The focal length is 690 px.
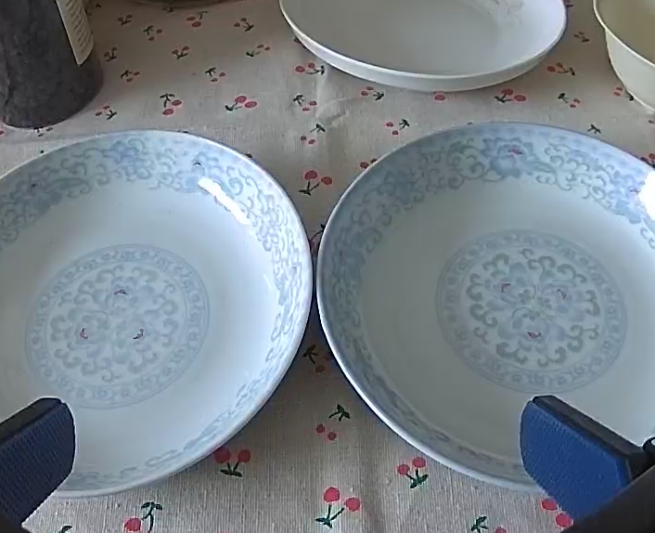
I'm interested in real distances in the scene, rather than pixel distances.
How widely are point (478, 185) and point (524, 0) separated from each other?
0.169 metres

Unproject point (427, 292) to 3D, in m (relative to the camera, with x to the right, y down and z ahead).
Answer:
(0.040, 0.010, 0.277)

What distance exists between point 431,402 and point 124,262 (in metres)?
0.143

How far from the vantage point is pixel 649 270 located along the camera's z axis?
279 mm

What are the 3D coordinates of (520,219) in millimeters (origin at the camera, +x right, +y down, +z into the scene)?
(86, -20, 299)

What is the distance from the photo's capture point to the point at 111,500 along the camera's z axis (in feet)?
0.761

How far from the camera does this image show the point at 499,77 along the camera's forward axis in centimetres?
34.3

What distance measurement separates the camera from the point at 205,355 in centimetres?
26.1

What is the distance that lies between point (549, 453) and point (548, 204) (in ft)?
0.650

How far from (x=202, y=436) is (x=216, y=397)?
0.063 feet

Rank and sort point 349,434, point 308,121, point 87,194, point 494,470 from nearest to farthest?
point 494,470, point 349,434, point 87,194, point 308,121

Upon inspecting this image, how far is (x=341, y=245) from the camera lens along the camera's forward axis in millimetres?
271

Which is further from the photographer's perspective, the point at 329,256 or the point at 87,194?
the point at 87,194

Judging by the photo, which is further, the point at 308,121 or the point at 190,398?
the point at 308,121

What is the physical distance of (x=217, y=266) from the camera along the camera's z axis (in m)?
0.287

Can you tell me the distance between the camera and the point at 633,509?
3.08 inches

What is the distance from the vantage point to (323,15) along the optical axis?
15.75 inches

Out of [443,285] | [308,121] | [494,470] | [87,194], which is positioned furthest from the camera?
[308,121]

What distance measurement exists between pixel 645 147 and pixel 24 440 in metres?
0.328

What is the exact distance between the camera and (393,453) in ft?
0.792

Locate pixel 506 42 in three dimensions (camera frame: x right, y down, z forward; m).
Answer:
(0.107, -0.132, 0.387)

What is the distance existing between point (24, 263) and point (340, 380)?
152 millimetres
